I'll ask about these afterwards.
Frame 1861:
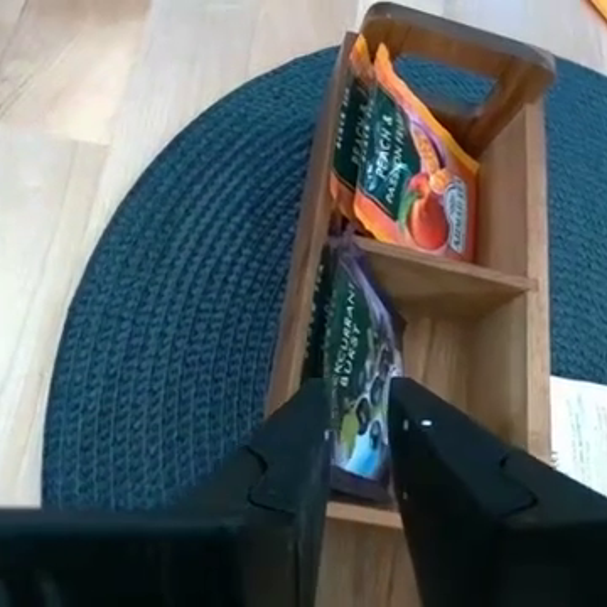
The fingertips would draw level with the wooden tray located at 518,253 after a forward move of 3.5 in.
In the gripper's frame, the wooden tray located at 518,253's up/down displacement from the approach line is 0.3 in up.
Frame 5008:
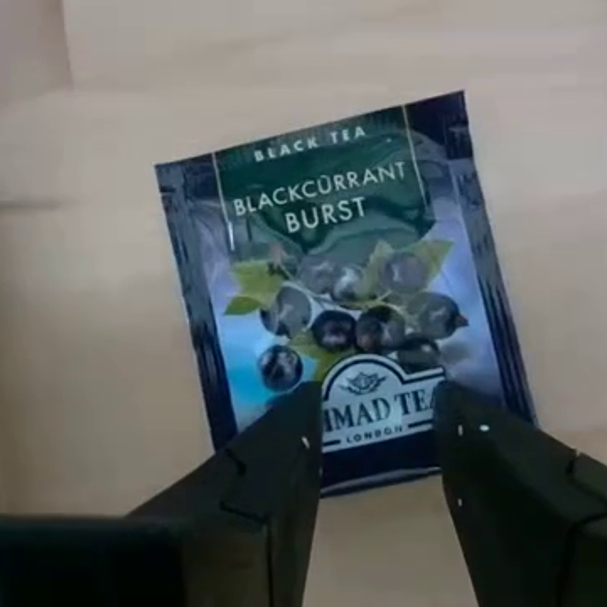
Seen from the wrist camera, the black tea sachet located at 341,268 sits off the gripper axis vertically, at 1.0 in up.
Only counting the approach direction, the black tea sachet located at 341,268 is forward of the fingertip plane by 0.4 in.
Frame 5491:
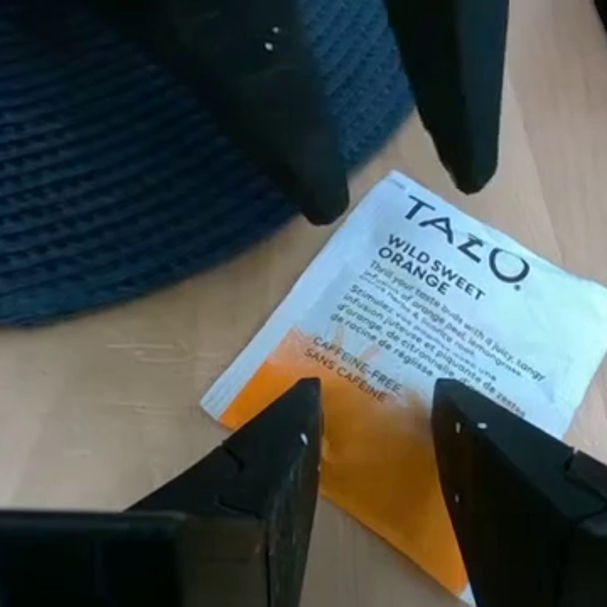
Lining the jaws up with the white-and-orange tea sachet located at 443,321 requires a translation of 0.8 in to the right and 0.3 in up.
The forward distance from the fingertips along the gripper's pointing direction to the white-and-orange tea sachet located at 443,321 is 1.0 in.
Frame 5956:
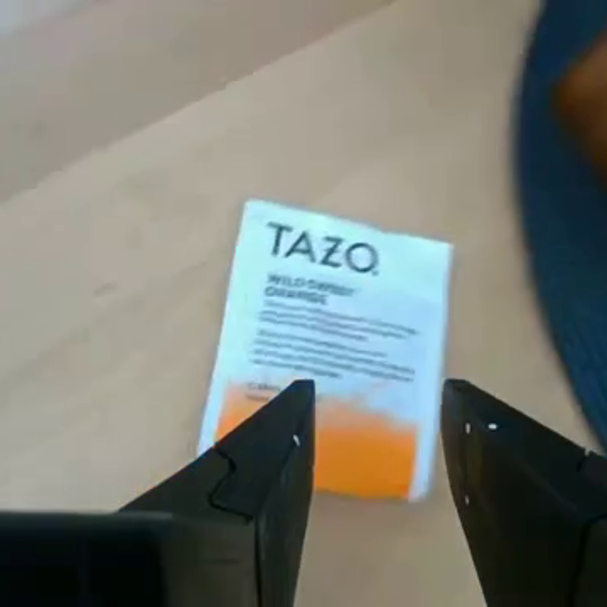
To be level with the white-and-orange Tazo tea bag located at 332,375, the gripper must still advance 1.8 in.
